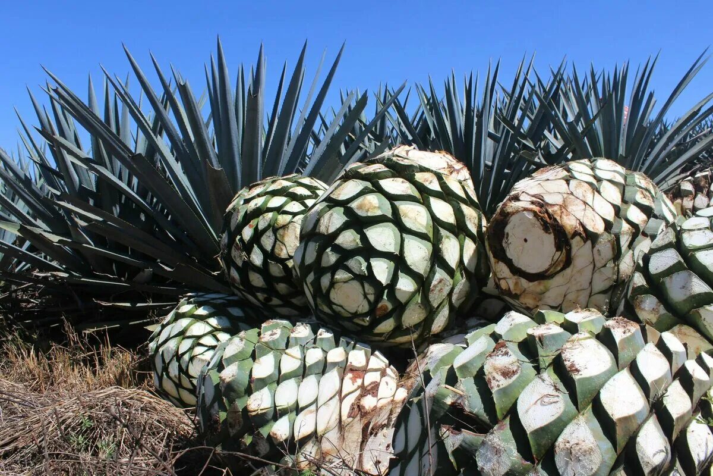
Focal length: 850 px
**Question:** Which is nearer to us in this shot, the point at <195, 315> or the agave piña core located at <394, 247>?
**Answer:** The agave piña core located at <394, 247> sits closer.

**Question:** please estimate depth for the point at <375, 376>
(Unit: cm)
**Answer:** Maybe 198.0 cm.

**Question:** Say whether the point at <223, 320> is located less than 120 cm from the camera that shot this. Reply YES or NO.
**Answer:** NO

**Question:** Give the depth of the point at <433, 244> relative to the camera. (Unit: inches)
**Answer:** 80.4 in or so.

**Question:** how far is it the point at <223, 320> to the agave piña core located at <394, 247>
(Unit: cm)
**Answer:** About 65.0 cm apart.

